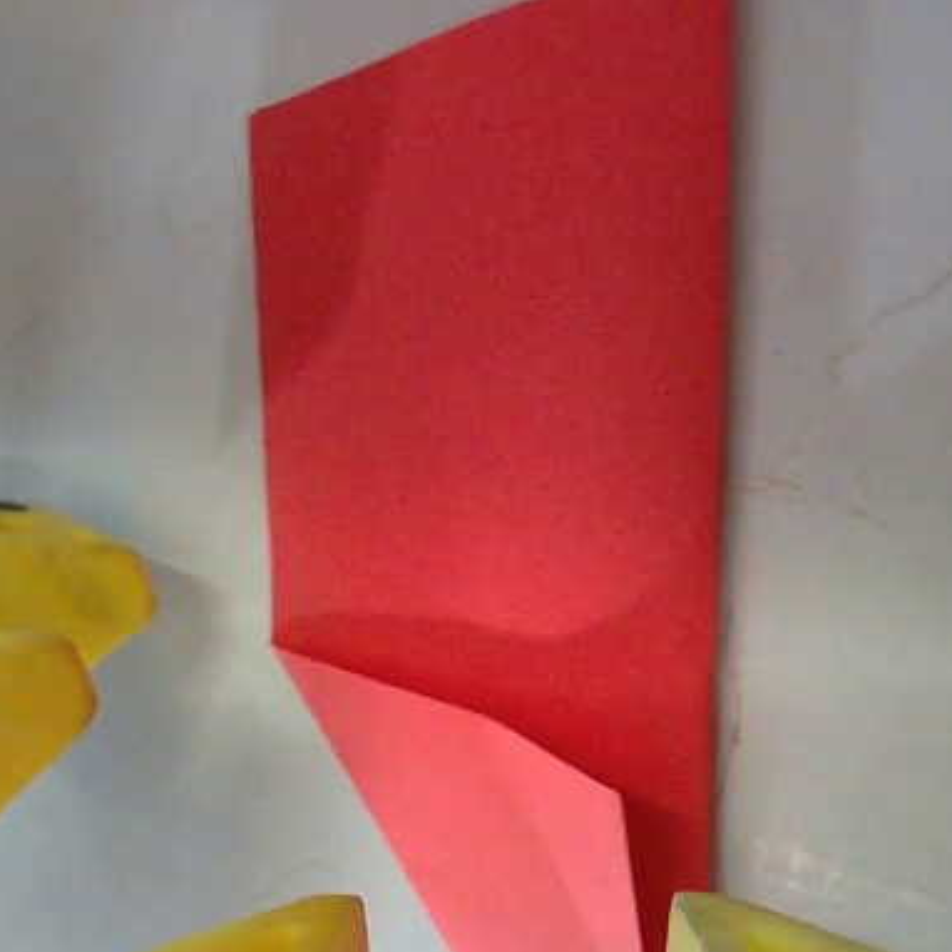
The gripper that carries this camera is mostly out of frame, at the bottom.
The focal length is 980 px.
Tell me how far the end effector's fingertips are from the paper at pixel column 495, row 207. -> 10.6 centimetres
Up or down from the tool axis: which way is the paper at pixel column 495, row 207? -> up
